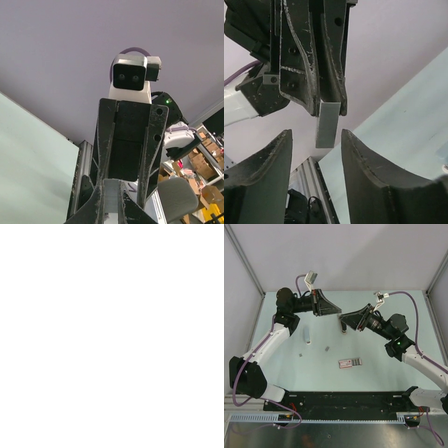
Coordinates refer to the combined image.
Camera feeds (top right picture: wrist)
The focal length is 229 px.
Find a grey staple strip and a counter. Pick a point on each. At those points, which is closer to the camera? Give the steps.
Grey staple strip: at (327, 127), depth ≈ 15.5 cm
Counter: at (420, 104), depth ≈ 64.8 cm
Comparison: 15.5 < 64.8
Closer: grey staple strip
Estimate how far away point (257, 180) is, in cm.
6.9
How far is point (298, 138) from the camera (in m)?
0.81
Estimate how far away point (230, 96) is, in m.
0.33
